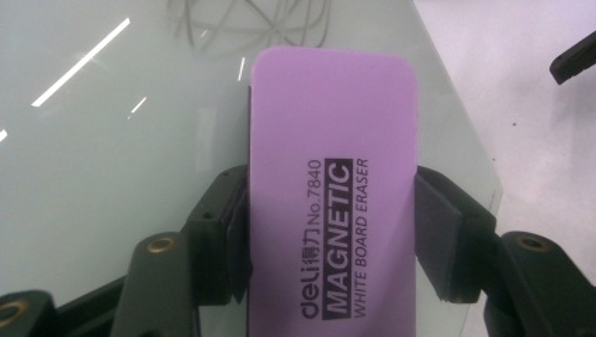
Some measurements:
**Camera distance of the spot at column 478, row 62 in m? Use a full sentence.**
Measured from the camera, the spot at column 478, row 62 is 0.353 metres away.

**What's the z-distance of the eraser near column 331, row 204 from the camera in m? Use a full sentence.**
From the viewpoint of this photo, the eraser near column 331, row 204 is 0.078 metres away.

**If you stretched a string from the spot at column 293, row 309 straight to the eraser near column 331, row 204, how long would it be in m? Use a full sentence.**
Measured in 3D, the distance from the spot at column 293, row 309 to the eraser near column 331, row 204 is 0.028 metres.

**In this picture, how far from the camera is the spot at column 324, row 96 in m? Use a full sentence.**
The spot at column 324, row 96 has a depth from the camera of 0.080 metres.

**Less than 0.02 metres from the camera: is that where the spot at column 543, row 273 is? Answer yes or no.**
no

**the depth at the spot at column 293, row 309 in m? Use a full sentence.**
From the lens, the spot at column 293, row 309 is about 0.075 metres away.

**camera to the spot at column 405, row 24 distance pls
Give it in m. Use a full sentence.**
Looking through the camera, the spot at column 405, row 24 is about 0.176 metres away.

